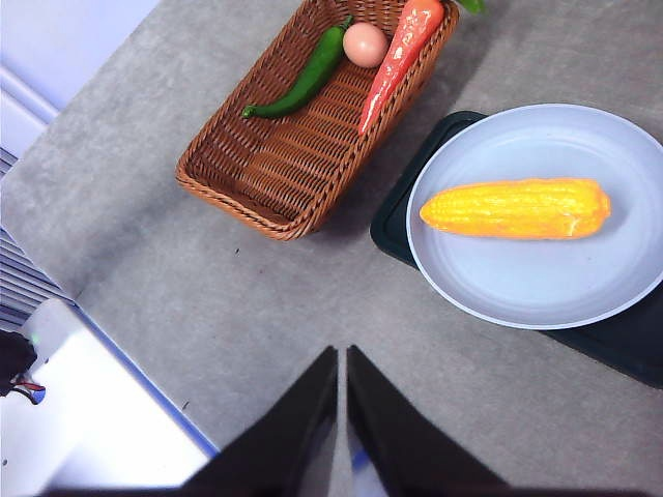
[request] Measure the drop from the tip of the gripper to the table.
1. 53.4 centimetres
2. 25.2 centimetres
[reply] 2. 25.2 centimetres
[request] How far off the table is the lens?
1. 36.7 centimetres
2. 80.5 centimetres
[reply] 1. 36.7 centimetres
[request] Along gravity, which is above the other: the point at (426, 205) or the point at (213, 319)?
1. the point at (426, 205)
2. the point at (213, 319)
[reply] 1. the point at (426, 205)
